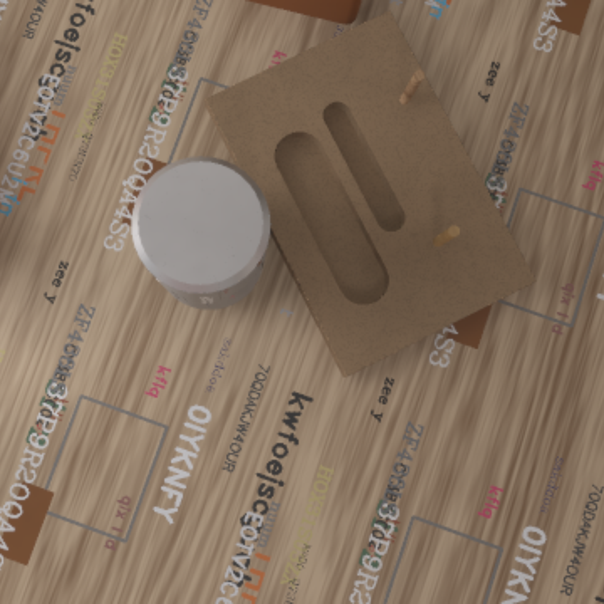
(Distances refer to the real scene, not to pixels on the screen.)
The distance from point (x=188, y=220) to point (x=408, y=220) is 17cm.
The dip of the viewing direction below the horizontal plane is 83°.
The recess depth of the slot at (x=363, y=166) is 1cm.
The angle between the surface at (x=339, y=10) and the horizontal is 90°.
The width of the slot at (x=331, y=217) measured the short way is 3cm.
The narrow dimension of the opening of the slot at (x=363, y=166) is 2cm.
